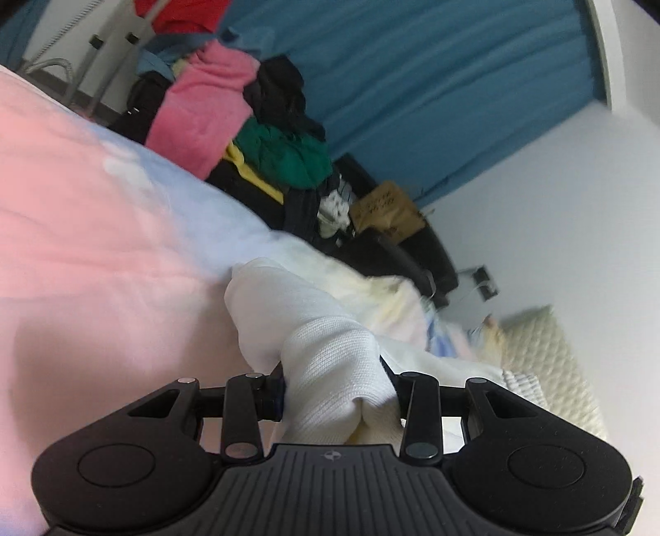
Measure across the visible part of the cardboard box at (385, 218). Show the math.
Physical size ≈ 29.7 cm
Edges: (367, 193), (401, 241)
Apparent size = √((401 - 367)² + (241 - 193)²) = 59 px
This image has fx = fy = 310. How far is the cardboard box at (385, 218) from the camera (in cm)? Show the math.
Distance = focal length · physical size / apparent size = 310 · 29.7 / 59 = 156.1 cm
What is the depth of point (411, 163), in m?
1.619
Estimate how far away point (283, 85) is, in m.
1.037
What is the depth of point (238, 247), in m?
0.377
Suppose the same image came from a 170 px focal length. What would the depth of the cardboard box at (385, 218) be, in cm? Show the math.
Distance = focal length · physical size / apparent size = 170 · 29.7 / 59 = 85.6 cm
